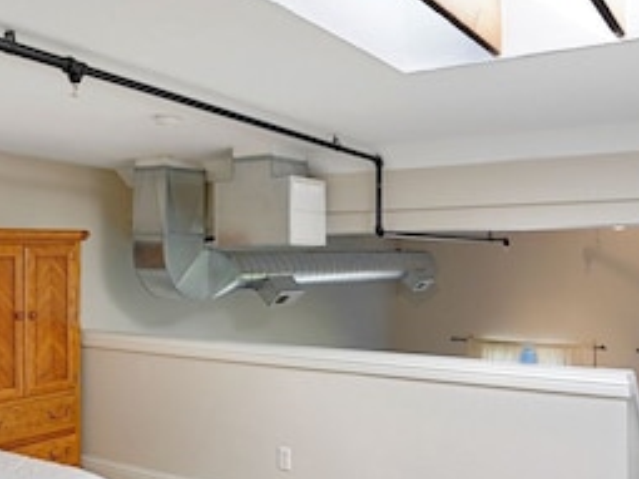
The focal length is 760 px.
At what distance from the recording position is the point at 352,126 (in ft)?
13.8

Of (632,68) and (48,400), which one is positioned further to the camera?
(48,400)

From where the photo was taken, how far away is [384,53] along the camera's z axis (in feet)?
9.67

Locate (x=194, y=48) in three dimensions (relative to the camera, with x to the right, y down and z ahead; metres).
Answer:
(-0.45, -0.68, 2.69)

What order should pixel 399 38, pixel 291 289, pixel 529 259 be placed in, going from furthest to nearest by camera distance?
pixel 529 259
pixel 291 289
pixel 399 38

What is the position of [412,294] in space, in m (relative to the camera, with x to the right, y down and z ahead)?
(1.11, 0.69, 9.63)

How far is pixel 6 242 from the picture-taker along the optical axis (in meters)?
4.33

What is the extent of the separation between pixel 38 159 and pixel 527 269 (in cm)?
580

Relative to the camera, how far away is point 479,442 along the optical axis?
12.3 ft

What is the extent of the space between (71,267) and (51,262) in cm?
17

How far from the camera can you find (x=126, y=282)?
19.4 ft

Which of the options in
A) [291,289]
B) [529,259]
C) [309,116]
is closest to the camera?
[309,116]

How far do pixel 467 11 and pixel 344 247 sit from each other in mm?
5163

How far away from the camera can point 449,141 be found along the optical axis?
15.7 ft

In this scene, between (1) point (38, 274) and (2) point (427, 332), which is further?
(2) point (427, 332)

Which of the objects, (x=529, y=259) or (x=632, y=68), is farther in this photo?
(x=529, y=259)

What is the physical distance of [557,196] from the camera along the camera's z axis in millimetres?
4580

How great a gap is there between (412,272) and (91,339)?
14.0 feet

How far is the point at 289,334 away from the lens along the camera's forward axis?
790 cm

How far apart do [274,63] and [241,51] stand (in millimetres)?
213

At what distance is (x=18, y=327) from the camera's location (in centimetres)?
441

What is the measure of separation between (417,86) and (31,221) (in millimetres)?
3069

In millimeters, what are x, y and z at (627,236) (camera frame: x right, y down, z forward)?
(3225, -16, 8533)
